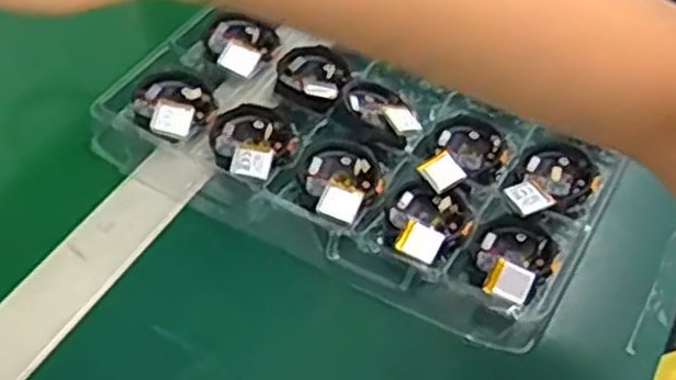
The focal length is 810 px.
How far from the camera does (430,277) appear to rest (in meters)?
0.435

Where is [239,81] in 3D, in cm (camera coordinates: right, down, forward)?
(-6.1, -6.8, 53.4)

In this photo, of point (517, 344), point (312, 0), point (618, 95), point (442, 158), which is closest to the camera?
point (312, 0)

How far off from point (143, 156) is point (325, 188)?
0.372 ft

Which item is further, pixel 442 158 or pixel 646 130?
pixel 442 158

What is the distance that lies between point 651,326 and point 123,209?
0.311 m

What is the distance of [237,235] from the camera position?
1.533 feet

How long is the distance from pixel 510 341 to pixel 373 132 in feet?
0.518

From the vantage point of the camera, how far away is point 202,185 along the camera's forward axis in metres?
0.482

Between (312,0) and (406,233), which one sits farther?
(406,233)

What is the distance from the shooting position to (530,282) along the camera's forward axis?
0.428 metres

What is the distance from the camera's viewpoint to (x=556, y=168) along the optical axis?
1.572 ft

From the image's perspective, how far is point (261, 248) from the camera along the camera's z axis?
0.463 m

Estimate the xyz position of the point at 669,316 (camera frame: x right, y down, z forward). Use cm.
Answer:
(18.7, 7.1, 43.5)

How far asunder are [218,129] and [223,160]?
2.4 cm

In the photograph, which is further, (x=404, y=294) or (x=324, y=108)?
(x=324, y=108)

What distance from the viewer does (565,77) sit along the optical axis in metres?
0.312

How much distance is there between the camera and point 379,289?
440 millimetres

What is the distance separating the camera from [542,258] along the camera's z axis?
441 millimetres

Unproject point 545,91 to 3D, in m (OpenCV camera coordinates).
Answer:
(0.083, -0.039, 0.319)

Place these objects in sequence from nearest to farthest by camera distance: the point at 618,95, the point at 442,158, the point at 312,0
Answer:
the point at 312,0
the point at 618,95
the point at 442,158

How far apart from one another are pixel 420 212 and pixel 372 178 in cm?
3.5
